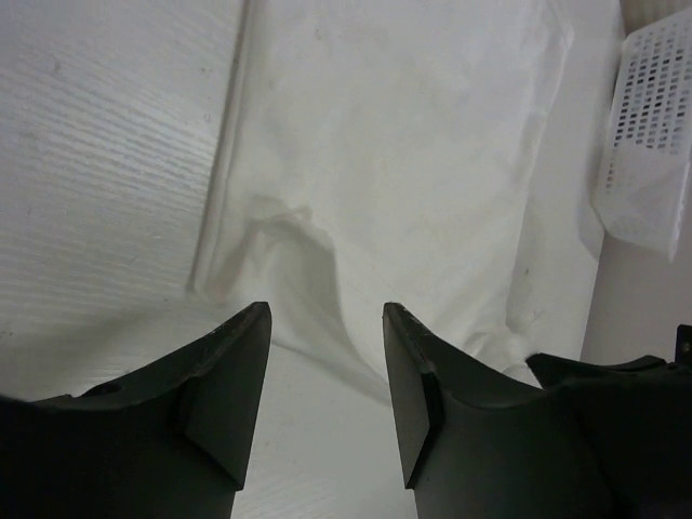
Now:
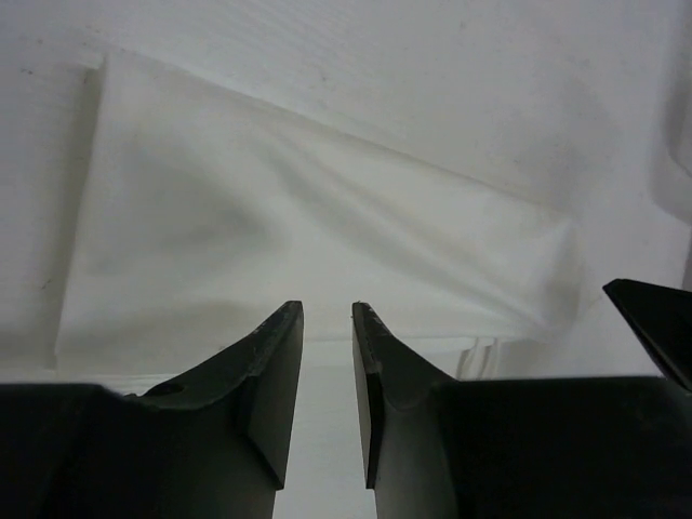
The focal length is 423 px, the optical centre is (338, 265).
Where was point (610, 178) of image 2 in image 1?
[556, 213]
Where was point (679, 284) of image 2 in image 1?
[589, 308]
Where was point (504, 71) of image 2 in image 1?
[504, 118]
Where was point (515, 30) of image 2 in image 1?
[512, 87]
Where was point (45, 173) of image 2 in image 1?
[237, 146]
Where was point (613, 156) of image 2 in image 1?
[559, 196]
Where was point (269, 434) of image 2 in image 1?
on the gripper
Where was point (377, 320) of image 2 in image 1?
on the gripper
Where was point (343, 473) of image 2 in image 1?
[380, 439]
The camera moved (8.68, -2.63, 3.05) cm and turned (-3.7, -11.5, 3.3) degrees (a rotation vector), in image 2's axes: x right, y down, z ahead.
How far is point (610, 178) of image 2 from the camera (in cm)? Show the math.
Same point in image 1: (556, 213)
Lens distortion: small
Without the rotation = (556, 213) rotated by (3.7, 11.5, -3.3) degrees = (676, 158)
Disparity in x = 676 - 610 = 66 px
Pixels from centre = 676 - 338 = 338 px
Depth = (focal length × move right - pixels from centre × move ahead) / disparity = (423 × 8.68 - 338 × 3.05) / 66 = (3671.64 - 1030.9) / 66 = 2640.74 / 66 = 40.0 cm
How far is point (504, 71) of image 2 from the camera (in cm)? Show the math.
Same point in image 1: (504, 118)
Lens distortion: small
Without the rotation = (504, 118) rotated by (3.7, 11.5, -3.3) degrees = (607, 55)
Disparity in x = 607 - 504 = 103 px
Pixels from centre = 607 - 338 = 269 px
Depth = (focal length × move right - pixels from centre × move ahead) / disparity = (423 × 8.68 - 269 × 3.05) / 103 = (3671.64 - 820.45) / 103 = 2851.19 / 103 = 27.7 cm
